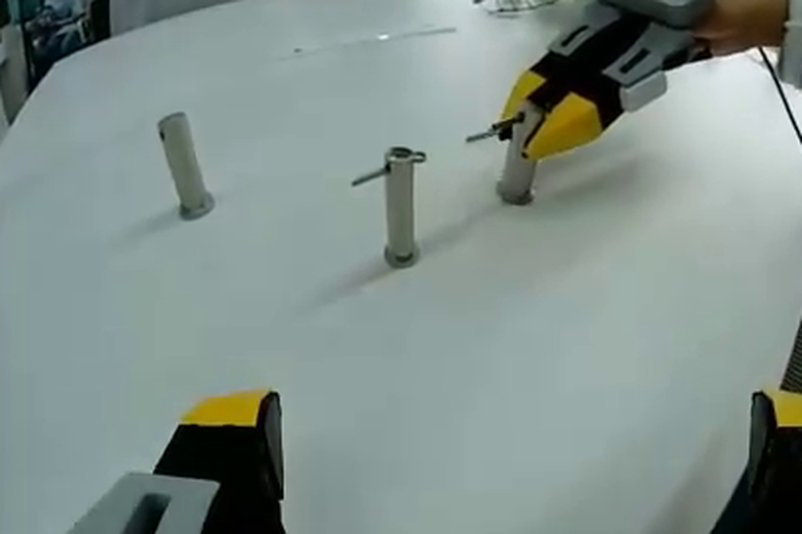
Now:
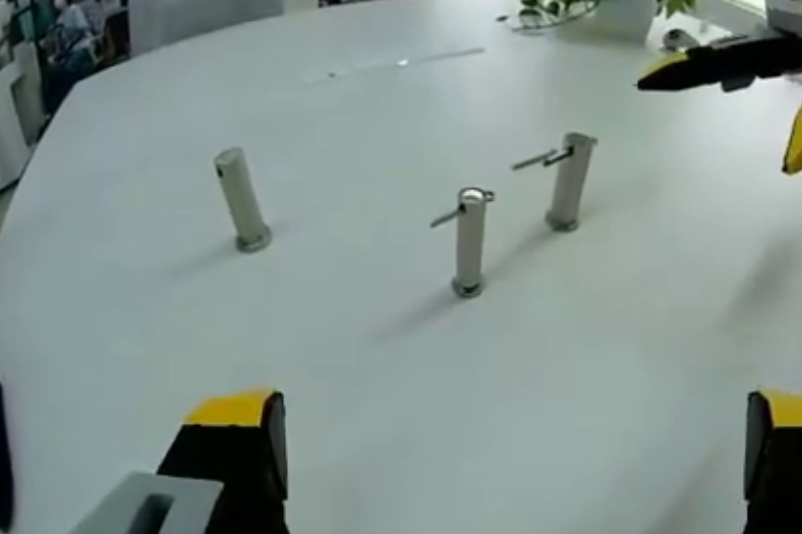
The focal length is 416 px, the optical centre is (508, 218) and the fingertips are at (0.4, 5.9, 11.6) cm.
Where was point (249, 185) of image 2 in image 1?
[191, 151]
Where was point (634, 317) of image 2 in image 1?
[583, 295]
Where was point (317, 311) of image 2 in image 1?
[249, 278]
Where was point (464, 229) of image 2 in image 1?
[392, 192]
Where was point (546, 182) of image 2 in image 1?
[498, 156]
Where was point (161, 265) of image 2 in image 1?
[109, 233]
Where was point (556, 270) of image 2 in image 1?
[500, 243]
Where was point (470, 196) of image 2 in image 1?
[396, 155]
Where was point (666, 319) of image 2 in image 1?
[618, 298]
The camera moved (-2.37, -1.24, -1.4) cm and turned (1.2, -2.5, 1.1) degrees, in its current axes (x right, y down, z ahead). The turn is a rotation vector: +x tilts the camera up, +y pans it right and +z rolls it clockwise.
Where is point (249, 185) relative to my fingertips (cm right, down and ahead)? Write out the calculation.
In image 1: (191, 151)
Lens distortion: too large to triangulate
Depth ≈ 21.6 cm
Right of the camera ≈ -15.7 cm
Down from the camera ≈ -2.0 cm
Offset = (right, down, depth) − fingertips = (-15.7, -2.0, 21.6) − (0.4, 5.9, 11.6) = (-16.1, -7.9, 10.0) cm
Between the fingers? no
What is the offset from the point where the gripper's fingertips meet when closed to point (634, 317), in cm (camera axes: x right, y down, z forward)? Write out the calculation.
In image 1: (583, 295)
Lens distortion: too large to triangulate
Depth ≈ 22.9 cm
Right of the camera ≈ 7.4 cm
Down from the camera ≈ 5.8 cm
Offset = (right, down, depth) − fingertips = (7.4, 5.8, 22.9) − (0.4, 5.9, 11.6) = (7.0, -0.1, 11.3) cm
Between the fingers? no
